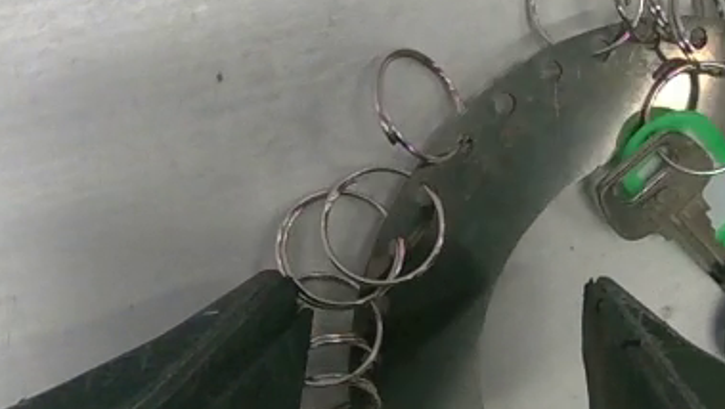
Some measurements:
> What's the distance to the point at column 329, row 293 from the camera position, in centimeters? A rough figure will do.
16 centimeters
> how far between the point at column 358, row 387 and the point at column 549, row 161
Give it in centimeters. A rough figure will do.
6 centimeters
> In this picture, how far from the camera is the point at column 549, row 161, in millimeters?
166 millimeters
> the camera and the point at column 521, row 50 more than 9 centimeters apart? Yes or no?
yes
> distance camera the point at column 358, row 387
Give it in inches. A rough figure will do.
7 inches
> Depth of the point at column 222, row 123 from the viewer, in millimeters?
153 millimeters
